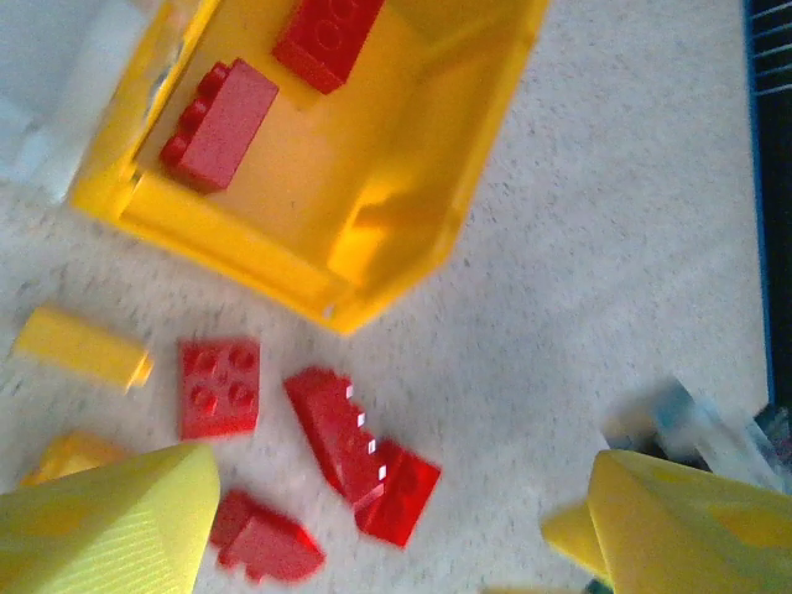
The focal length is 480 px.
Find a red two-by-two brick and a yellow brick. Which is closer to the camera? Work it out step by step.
Red two-by-two brick: at (219, 387), depth: about 20.3 cm
Yellow brick: at (81, 348), depth: about 16.6 cm
Depths: 16.6 < 20.3
Closer to the camera: yellow brick
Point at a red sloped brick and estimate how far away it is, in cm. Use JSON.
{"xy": [335, 427], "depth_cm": 22.2}
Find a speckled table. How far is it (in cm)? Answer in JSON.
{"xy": [619, 248], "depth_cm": 37.7}
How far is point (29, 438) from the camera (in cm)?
18.6
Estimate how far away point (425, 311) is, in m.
0.28
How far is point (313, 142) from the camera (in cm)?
23.5
